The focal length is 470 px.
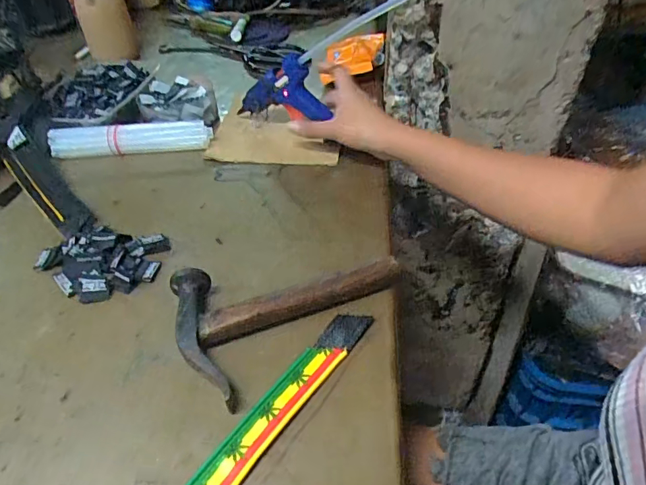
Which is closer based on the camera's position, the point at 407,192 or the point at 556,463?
the point at 556,463

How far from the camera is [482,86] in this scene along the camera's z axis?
1.703ft

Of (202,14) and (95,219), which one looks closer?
(95,219)

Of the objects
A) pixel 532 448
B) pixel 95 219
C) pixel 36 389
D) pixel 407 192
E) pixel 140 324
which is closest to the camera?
pixel 36 389

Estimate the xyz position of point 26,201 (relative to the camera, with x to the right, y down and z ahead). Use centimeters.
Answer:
(-32.2, -4.4, 50.7)

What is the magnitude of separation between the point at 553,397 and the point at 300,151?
0.596 meters

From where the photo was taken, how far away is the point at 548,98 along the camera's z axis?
1.707 ft

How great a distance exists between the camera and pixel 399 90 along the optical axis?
607 mm

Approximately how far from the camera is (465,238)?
676 millimetres

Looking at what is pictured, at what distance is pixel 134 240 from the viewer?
0.451 meters

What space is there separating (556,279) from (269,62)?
0.572 meters

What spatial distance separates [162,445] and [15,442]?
3.97 inches

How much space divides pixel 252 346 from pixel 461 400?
76.0 cm

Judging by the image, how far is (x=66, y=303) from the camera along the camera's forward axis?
0.405 metres

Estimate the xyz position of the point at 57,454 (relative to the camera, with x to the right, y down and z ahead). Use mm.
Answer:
(-176, 140, 309)

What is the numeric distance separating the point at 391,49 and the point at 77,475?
52.3 centimetres

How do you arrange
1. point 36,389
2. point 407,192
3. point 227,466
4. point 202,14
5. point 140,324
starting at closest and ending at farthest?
point 227,466
point 36,389
point 140,324
point 407,192
point 202,14

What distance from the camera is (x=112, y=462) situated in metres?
0.305

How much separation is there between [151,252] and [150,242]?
11mm

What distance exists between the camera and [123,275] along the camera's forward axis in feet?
1.367

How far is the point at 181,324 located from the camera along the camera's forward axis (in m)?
0.352

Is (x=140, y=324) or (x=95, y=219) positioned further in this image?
(x=95, y=219)

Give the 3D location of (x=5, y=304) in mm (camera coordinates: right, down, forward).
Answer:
(-283, 55, 416)
